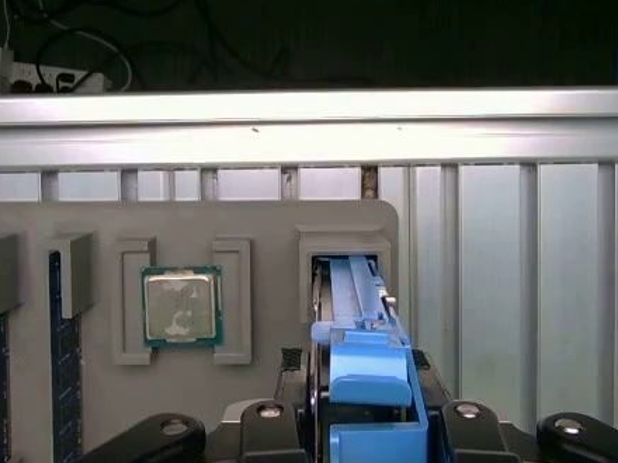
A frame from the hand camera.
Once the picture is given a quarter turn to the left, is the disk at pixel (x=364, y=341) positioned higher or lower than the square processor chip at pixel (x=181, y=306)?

Higher.

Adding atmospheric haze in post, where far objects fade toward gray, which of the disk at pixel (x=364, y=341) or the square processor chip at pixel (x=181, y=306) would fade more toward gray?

The square processor chip.

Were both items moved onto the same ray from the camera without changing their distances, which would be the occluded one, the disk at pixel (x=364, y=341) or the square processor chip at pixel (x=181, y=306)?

The square processor chip.

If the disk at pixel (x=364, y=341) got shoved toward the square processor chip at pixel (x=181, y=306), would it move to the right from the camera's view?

No.

